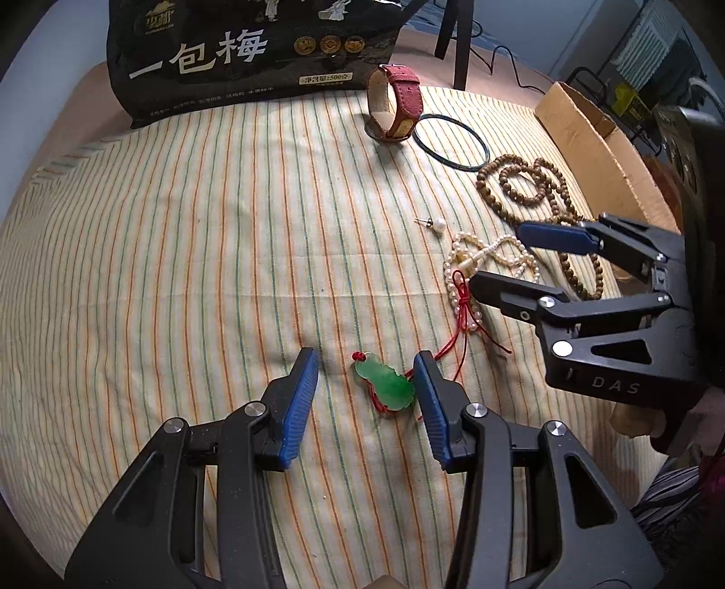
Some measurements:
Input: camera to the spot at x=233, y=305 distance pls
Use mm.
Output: 120 mm
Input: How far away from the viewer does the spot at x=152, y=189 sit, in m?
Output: 0.131 m
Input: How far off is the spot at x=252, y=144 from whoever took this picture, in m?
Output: 0.158 m
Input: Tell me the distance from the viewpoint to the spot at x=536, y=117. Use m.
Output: 0.270 m
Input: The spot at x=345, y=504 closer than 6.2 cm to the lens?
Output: no
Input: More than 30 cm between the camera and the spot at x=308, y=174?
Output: no
